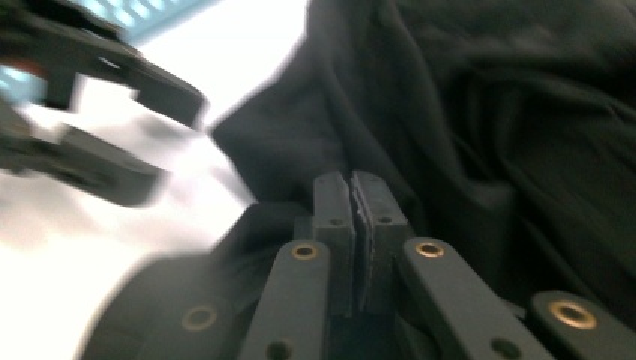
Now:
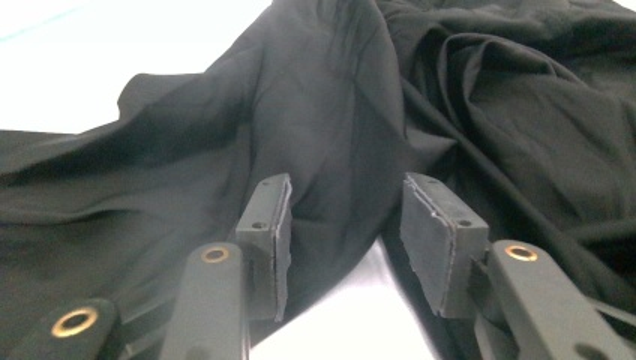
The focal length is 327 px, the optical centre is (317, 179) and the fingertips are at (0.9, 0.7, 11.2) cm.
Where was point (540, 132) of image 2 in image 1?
[596, 191]
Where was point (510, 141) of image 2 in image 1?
[557, 204]
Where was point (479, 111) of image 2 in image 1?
[515, 169]
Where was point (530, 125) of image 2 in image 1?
[583, 182]
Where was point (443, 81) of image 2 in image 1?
[476, 130]
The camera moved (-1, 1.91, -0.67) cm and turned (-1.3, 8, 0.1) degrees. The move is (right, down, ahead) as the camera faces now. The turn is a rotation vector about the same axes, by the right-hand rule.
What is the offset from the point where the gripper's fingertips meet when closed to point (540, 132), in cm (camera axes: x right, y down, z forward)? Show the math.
Same point in image 1: (596, 191)
Lens distortion: small
With the camera's turn undone = (596, 191) rotated by (1.3, -8, -0.1) degrees = (525, 182)
Disparity in y = 182 − 132 = 50 px
Pixels from centre = 182 − 179 = 3 px
Depth = (focal length × move down − pixels from centre × move ahead) ÷ disparity = (327 × 1.91 − 3 × (-0.67)) ÷ 50 = (624.57 − (-2.01)) ÷ 50 = 626.58 ÷ 50 = 12.5 cm
Right of the camera = (x − centre x) × depth ÷ focal length = (540 − 317) × 12.5 ÷ 327 = 8.5 cm
Down from the camera = (y − centre y) × depth ÷ focal length = (132 − 179) × 12.5 ÷ 327 = -1.8 cm
Offset = (right, down, depth) − fingertips = (8.5, -1.8, 12.5) − (0.9, 0.7, 11.2) = (7.6, -2.5, 1.3) cm
Between the fingers? no
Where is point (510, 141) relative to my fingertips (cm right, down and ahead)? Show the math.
Same point in image 1: (557, 204)
Lens distortion: small
With the camera's turn undone = (557, 204) rotated by (1.3, -8, -0.1) degrees = (493, 194)
Disparity in y = 194 − 141 = 53 px
Pixels from centre = 194 − 179 = 15 px
Depth = (focal length × move down − pixels from centre × move ahead) ÷ disparity = (327 × 1.91 − 15 × (-0.67)) ÷ 53 = (624.57 − (-10.05)) ÷ 53 = 634.62 ÷ 53 = 12.0 cm
Right of the camera = (x − centre x) × depth ÷ focal length = (510 − 317) × 12.0 ÷ 327 = 7.1 cm
Down from the camera = (y − centre y) × depth ÷ focal length = (141 − 179) × 12.0 ÷ 327 = -1.4 cm
Offset = (right, down, depth) − fingertips = (7.1, -1.4, 12.0) − (0.9, 0.7, 11.2) = (6.2, -2.1, 0.8) cm
Between the fingers? no
